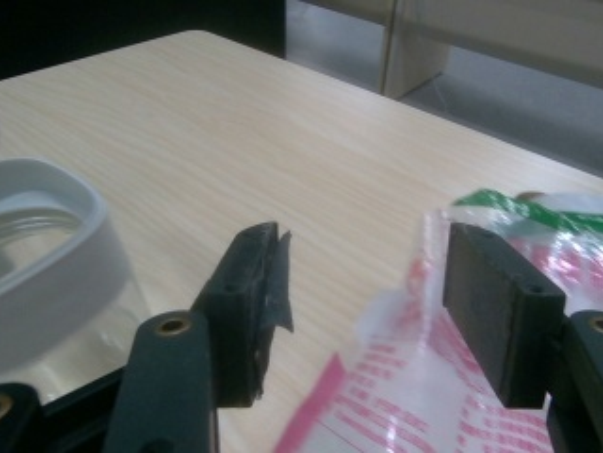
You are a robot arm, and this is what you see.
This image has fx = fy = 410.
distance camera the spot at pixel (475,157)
Approx. 37.9 cm.
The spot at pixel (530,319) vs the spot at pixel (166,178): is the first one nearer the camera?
Yep.
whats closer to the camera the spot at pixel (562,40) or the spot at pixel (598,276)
The spot at pixel (598,276).
